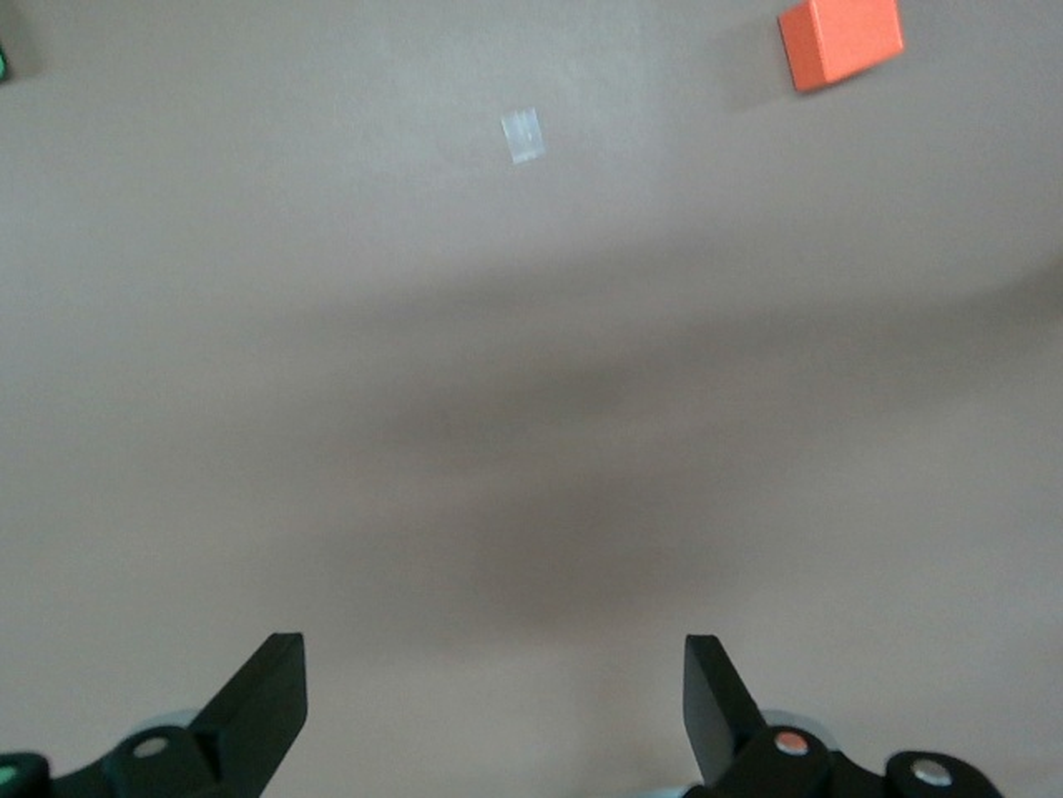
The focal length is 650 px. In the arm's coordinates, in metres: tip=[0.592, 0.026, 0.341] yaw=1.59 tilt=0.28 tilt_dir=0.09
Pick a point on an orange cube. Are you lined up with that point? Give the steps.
Orange cube: at (836, 40)
Going straight down, the gripper lands at: (512, 322)
Offset right in the picture ≈ 0.202 m
Offset up in the picture ≈ 0.181 m
Picture right, in the arm's axes = (cos(yaw), sin(yaw)) = (cos(1.59), sin(1.59)) = (-0.019, 1.000)
Picture up, in the arm's axes = (-sin(yaw), cos(yaw)) = (-1.000, -0.019)
Move = offset right × picture right + offset up × picture up = 0.202 × (-0.019, 1.000) + 0.181 × (-1.000, -0.019) = (-0.185, 0.199) m
Target = tip + move = (0.592, 0.026) + (-0.185, 0.199) = (0.407, 0.225) m
Distance to move = √((-0.185)² + 0.199²) = 0.272 m
Lined up (within 0.02 m)? 0.272 ≥ 0.02, so no
